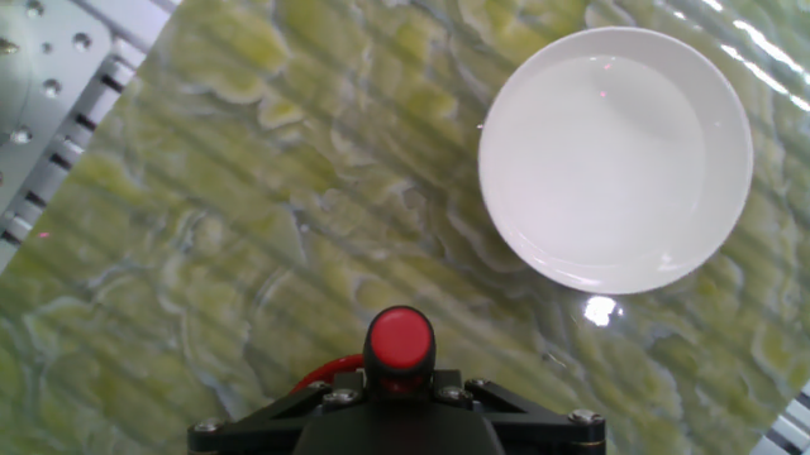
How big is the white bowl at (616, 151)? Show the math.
Physical span ≈ 18.2 cm
Opposite edges: (480, 161), (752, 161)
Apparent span = 752 - 480 = 272 px
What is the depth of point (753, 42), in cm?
46.1
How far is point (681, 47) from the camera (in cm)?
38.3
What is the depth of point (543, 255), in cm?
41.9
